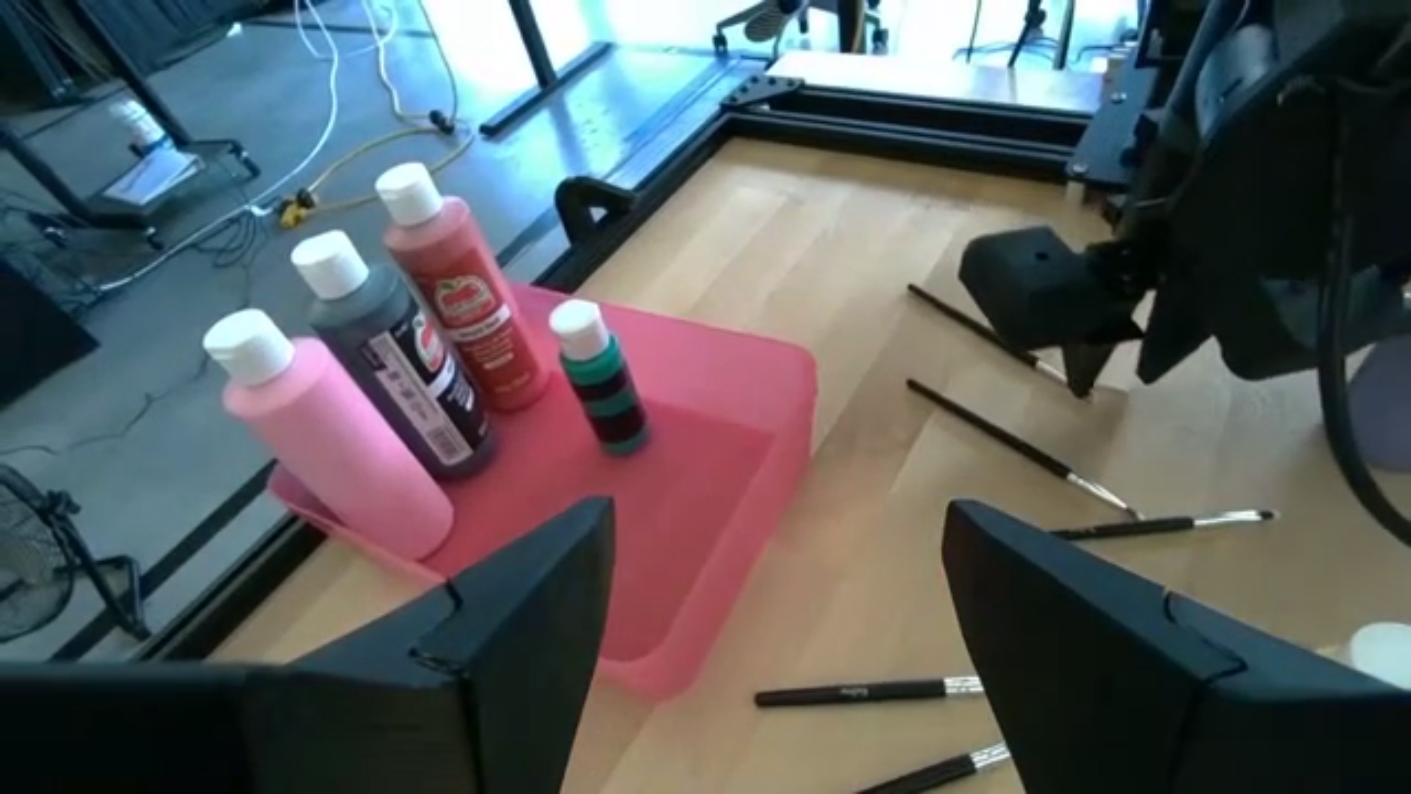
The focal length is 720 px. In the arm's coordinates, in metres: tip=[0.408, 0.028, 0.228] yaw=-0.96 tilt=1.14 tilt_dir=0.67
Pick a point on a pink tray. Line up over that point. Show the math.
Pink tray: at (717, 451)
Where the gripper would land: below the picture
Error right in the picture ≈ -0.039 m
Error up in the picture ≈ 0.216 m
Picture right, in the arm's axes = (cos(yaw), sin(yaw)) = (cos(-0.96), sin(-0.96)) = (0.574, -0.819)
Picture up, in the arm's axes = (-sin(yaw), cos(yaw)) = (0.819, 0.574)
Move = error right × picture right + error up × picture up = -0.039 × (0.574, -0.819) + 0.216 × (0.819, 0.574) = (0.155, 0.156) m
New position = tip + move = (0.408, 0.028) + (0.155, 0.156) = (0.563, 0.184) m
Length of the move = √(0.155² + 0.156²) = 0.220 m
Lined up before moving (within 0.02 m)? 0.220 ≥ 0.02, so no
